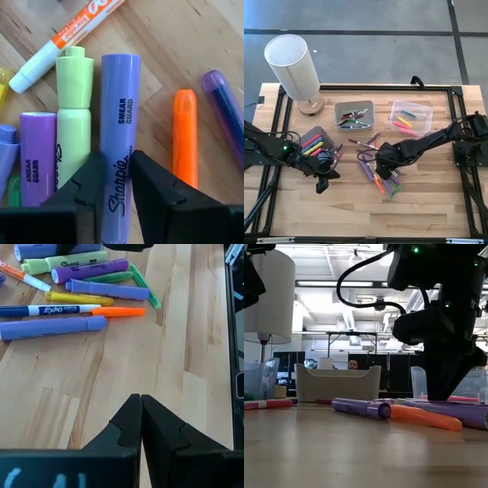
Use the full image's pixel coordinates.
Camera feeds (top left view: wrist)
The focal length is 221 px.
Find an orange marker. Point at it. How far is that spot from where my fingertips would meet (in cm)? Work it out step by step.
Where the fingertips would meet: pixel (119, 159), depth ≈ 10.9 cm
Orange marker: pixel (183, 135), depth ≈ 9.0 cm
Ahead = object depth − fingertip depth = 9.0 − 10.9 = -1.9 cm
Right of the fingertips ≈ 2.4 cm
Down from the fingertips ≈ -1.3 cm
Total distance = √(ahead² + right² + down²) = √((-1.9)² + 2.4² + (-1.3)²) = 3.3 cm
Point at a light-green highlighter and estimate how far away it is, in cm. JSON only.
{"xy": [74, 115], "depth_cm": 8.0}
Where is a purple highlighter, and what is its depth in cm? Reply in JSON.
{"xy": [119, 108], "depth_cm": 8.2}
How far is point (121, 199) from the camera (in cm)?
9.0
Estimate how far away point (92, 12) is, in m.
0.085
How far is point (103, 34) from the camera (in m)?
0.092
